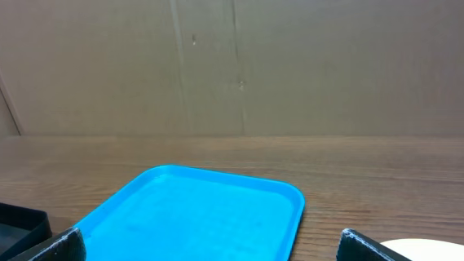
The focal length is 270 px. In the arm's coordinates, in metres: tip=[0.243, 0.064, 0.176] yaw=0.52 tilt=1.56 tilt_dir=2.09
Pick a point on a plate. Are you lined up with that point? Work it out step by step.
Plate: at (429, 249)
Going straight down, the gripper lands: below the picture
Gap right in the picture ≈ 0.201 m
Gap up in the picture ≈ 0.124 m
Picture right, in the arm's axes = (cos(yaw), sin(yaw)) = (cos(0.52), sin(0.52)) = (0.868, 0.497)
Picture up, in the arm's axes = (-sin(yaw), cos(yaw)) = (-0.497, 0.868)
Move = gap right × picture right + gap up × picture up = 0.201 × (0.868, 0.497) + 0.124 × (-0.497, 0.868) = (0.113, 0.208) m
New position = tip + move = (0.243, 0.064) + (0.113, 0.208) = (0.356, 0.272) m
Length of the move = √(0.113² + 0.208²) = 0.237 m
Lined up (within 0.02 m)? 0.237 ≥ 0.02, so no
